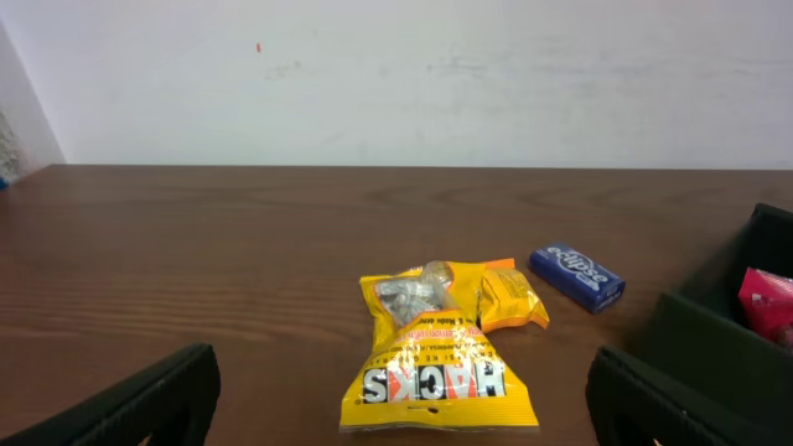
Prompt: Would taping a card over the left half of the image leave the blue wrapper located at (579, 278) mostly uncovered?
Response: yes

Prompt: Relative to the blue wrapper located at (579, 278), is a leftward gripper move in the camera view a move away from or toward it?
Response: away from

